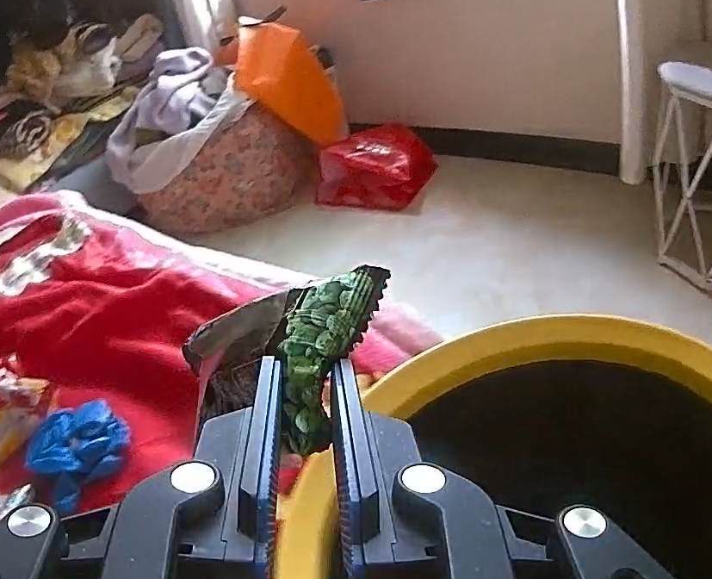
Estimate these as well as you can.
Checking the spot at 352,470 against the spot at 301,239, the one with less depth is the spot at 352,470.
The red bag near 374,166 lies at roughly 1.50 metres from the camera.
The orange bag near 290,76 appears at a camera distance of 1.47 metres.
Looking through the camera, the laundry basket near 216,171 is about 1.49 metres away.
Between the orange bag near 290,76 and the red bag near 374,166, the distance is 0.37 metres.
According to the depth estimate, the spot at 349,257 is 1.37 metres from the camera.
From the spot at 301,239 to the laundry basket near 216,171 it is 0.33 metres.
